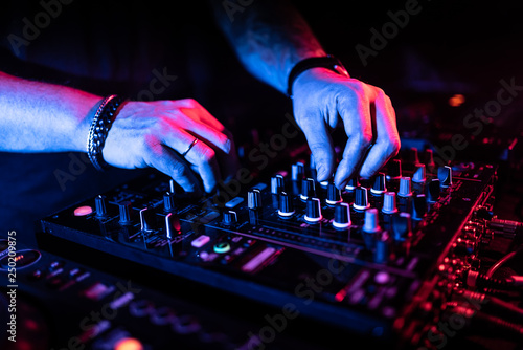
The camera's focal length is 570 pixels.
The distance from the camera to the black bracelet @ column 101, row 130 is 19 inches.
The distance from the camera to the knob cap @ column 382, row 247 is 15 inches.
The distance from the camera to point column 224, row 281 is 15 inches.
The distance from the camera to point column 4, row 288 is 16 inches.
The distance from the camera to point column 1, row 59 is 24 inches.
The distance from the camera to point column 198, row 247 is 16 inches.
